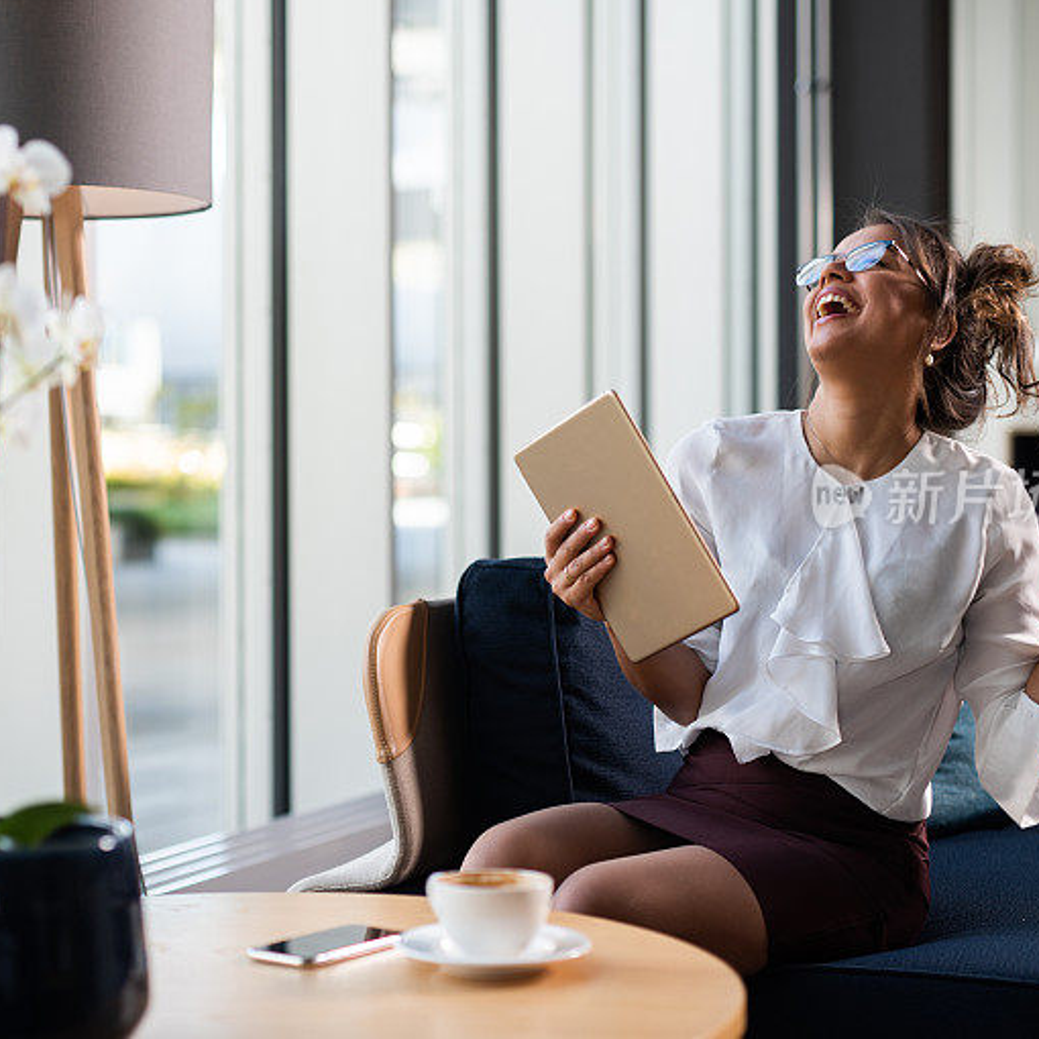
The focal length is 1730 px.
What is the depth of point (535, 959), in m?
1.27
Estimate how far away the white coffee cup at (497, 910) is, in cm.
125.3
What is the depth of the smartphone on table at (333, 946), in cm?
133.3
